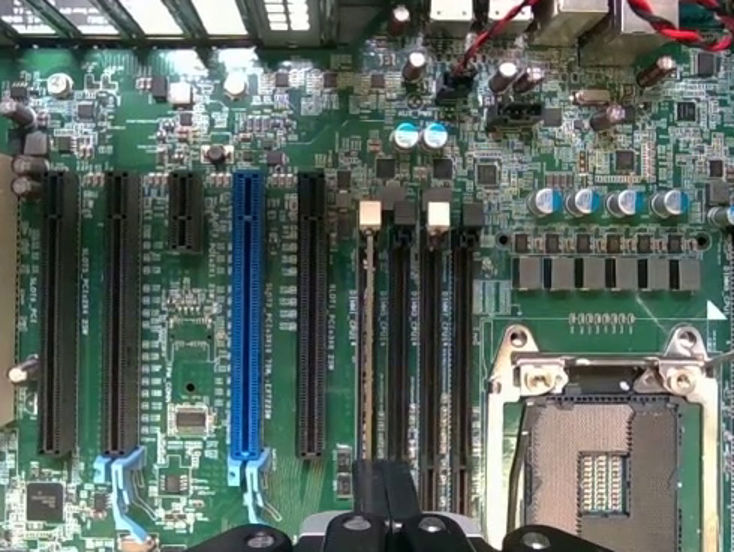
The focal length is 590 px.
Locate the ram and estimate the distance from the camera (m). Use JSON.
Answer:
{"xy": [367, 338], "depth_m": 0.193}

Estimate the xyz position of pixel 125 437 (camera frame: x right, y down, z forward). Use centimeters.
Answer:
(-7.6, 5.1, 18.3)

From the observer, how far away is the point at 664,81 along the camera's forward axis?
199mm

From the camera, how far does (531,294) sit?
0.198 metres

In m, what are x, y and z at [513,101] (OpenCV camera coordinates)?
(0.048, -0.058, 0.195)

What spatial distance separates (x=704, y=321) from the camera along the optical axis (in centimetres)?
20.1

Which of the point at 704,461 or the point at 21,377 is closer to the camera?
the point at 21,377

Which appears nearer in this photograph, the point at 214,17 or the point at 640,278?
the point at 214,17

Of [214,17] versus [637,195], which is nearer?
[214,17]

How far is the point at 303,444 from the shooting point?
0.188m

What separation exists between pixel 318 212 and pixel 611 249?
98 mm

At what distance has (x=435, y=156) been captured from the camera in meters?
0.196

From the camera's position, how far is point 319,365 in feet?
0.618

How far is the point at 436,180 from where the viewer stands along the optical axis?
19.6 cm

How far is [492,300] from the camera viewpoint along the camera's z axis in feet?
0.648

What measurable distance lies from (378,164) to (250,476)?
106 mm

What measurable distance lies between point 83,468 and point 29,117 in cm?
11.6

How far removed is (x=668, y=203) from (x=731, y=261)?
0.032 metres
